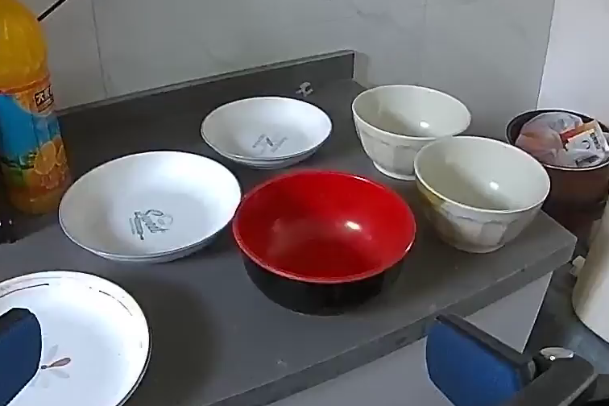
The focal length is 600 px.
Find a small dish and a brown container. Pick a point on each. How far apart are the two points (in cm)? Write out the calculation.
Small dish: pixel (266, 131), depth ≈ 86.0 cm
Brown container: pixel (566, 143), depth ≈ 101.9 cm
Gap across the image ≈ 58.9 cm
Depth gap = 101.9 - 86.0 = 15.9 cm
Straight-line distance = sqrt(gap across the image^2 + depth gap^2) = sqrt(58.9^2 + 15.9^2) = 61.0 cm
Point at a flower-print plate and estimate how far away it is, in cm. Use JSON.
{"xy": [87, 349], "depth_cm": 52.5}
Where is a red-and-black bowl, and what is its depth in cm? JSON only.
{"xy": [325, 238], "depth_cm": 61.7}
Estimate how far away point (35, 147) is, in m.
0.68
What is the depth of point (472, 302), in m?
0.58
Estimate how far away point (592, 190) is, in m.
0.98
